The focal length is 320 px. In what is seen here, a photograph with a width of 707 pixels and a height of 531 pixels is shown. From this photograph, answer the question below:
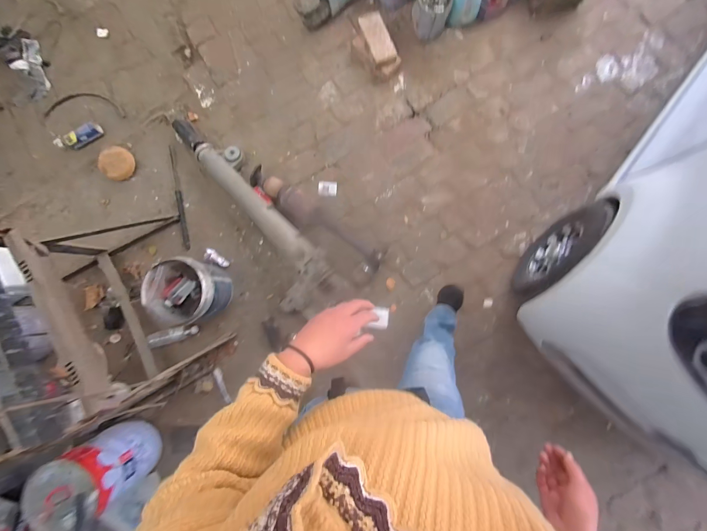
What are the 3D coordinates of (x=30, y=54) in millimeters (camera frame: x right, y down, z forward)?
(-1589, -1041, 1567)

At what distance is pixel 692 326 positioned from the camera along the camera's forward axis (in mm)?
704

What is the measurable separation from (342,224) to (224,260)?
1.802ft

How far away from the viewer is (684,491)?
1.362 meters

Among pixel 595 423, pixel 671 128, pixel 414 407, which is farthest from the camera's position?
pixel 595 423

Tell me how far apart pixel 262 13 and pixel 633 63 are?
171.3 cm

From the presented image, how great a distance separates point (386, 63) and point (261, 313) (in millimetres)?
1256

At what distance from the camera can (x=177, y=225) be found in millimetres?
1456

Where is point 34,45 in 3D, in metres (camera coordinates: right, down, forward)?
(-1.576, -1.086, 1.573)

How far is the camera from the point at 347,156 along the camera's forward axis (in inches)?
58.71

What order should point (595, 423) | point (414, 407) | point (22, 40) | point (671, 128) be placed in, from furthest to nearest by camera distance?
point (22, 40), point (595, 423), point (671, 128), point (414, 407)

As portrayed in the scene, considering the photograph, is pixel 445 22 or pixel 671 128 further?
pixel 445 22

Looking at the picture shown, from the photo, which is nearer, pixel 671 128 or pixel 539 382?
pixel 671 128

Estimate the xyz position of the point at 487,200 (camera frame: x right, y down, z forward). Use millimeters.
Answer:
(612, -298, 1450)

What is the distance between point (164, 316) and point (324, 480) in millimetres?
1278

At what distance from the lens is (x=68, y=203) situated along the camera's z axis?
1475 millimetres

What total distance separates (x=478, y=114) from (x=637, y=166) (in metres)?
0.652

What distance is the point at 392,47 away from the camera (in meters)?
1.398

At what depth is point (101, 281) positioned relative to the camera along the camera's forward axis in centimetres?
143.4

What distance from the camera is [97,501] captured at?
0.997m

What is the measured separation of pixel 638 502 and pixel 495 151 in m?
1.691

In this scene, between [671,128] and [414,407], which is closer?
[414,407]

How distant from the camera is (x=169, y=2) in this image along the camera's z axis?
1.555 meters
